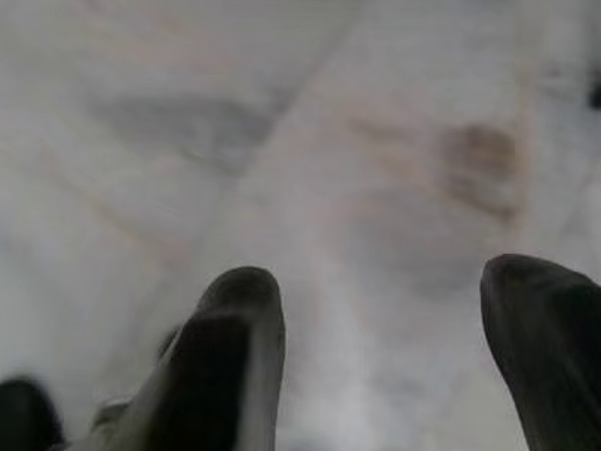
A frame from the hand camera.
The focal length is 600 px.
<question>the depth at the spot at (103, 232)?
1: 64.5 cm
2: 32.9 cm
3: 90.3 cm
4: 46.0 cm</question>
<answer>1</answer>
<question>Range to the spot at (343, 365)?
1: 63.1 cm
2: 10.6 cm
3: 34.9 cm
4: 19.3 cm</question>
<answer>1</answer>
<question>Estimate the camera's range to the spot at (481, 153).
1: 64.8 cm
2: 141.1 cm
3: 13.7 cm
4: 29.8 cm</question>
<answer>1</answer>
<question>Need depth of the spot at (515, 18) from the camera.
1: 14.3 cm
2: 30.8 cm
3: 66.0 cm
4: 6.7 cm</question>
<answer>3</answer>
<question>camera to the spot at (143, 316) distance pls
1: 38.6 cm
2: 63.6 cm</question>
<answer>2</answer>
